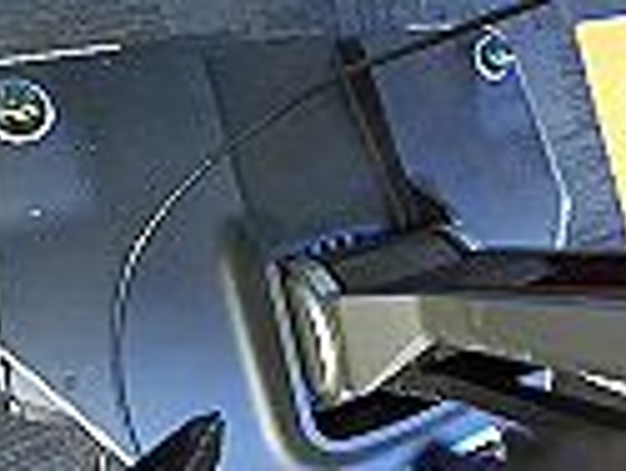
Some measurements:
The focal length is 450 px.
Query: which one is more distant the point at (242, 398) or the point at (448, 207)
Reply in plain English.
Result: Between the point at (242, 398) and the point at (448, 207), the object deeper in the scene is the point at (448, 207).
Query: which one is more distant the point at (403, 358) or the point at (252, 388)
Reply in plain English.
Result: Between the point at (403, 358) and the point at (252, 388), the object deeper in the scene is the point at (252, 388).
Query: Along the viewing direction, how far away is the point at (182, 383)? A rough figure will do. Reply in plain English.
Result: From the viewpoint of this photo, the point at (182, 383) is 37cm away.
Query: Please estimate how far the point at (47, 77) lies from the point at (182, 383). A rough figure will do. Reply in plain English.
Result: The Euclidean distance from the point at (47, 77) to the point at (182, 383) measures 29cm.
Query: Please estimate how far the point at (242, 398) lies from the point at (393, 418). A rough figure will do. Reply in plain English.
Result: The estimated distance from the point at (393, 418) to the point at (242, 398) is 14cm.
